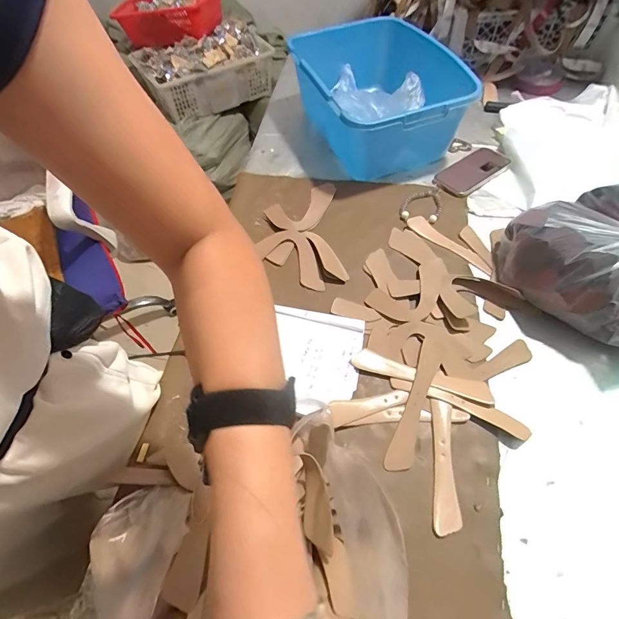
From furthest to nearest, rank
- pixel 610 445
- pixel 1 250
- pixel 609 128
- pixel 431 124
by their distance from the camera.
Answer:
pixel 609 128
pixel 431 124
pixel 610 445
pixel 1 250

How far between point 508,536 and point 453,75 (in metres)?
0.774

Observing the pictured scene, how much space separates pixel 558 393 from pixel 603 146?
0.613 metres

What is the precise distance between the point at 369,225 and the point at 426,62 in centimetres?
38.8

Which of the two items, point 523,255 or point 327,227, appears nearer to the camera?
point 523,255

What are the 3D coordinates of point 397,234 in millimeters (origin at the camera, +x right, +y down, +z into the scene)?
(160, -136, 683)

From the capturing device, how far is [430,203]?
71.9 centimetres

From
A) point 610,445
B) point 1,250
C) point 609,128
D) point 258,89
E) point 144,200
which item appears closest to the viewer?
point 144,200

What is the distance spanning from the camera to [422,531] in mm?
439

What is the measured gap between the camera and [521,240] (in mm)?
571

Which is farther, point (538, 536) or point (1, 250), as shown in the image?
point (538, 536)

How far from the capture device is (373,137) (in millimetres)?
712

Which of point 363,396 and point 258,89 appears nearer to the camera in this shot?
point 363,396

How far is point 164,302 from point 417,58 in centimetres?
108.7

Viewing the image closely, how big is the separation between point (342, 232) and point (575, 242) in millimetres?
350

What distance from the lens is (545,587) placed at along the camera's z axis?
413 mm

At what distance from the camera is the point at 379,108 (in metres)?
0.698

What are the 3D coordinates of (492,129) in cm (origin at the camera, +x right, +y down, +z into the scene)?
(40.2, -39.4, 82.6)

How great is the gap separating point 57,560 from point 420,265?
2.555 ft

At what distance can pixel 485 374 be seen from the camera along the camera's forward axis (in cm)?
54.2

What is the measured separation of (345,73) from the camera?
0.851 metres

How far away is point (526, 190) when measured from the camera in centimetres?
70.4

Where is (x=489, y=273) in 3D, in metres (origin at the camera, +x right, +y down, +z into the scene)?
(0.298, -0.059, 0.621)
